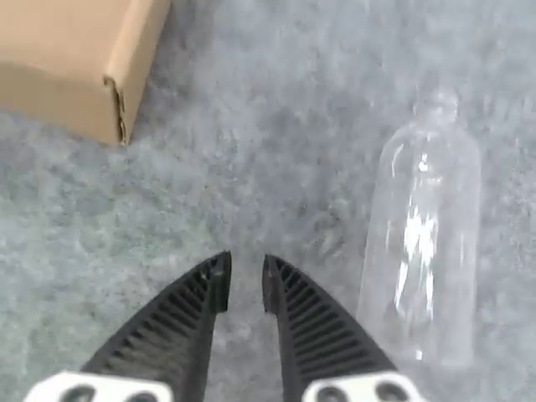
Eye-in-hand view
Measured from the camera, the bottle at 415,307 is 0.172 m away.
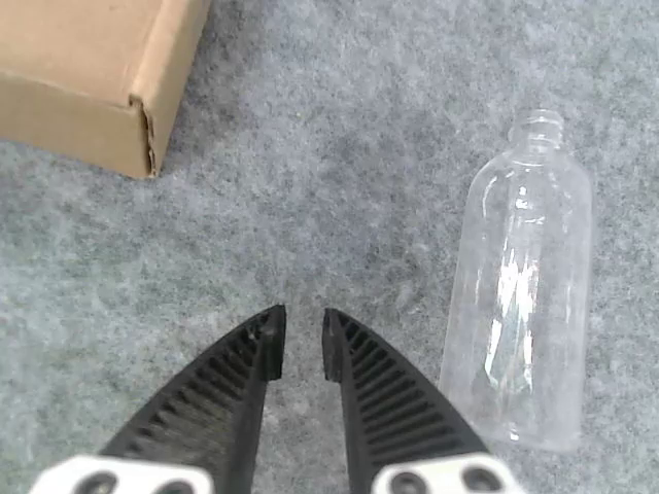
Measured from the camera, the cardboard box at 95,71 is 0.101 m away.
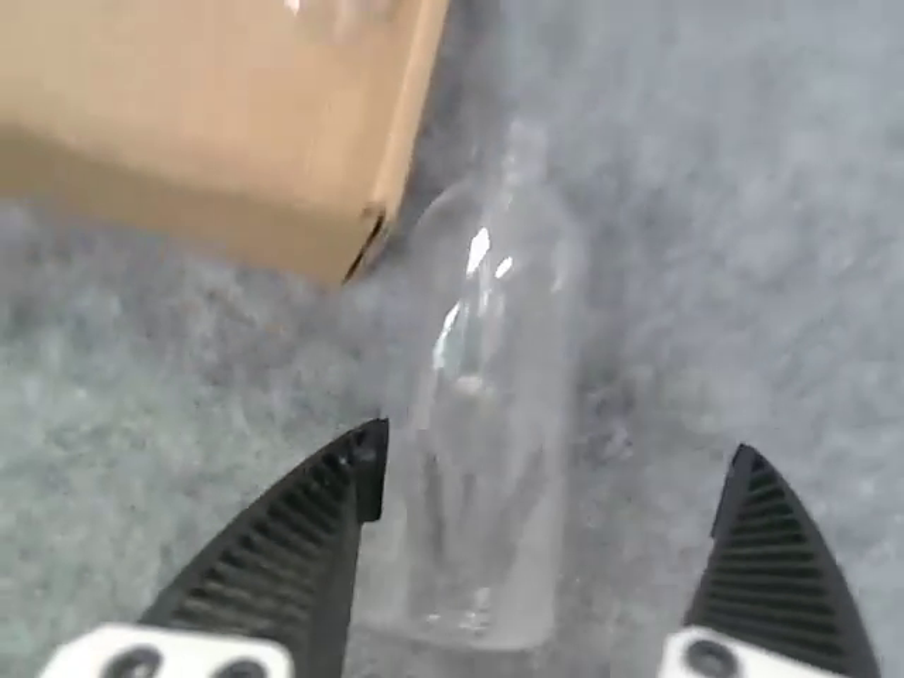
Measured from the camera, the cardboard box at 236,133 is 0.158 m away.
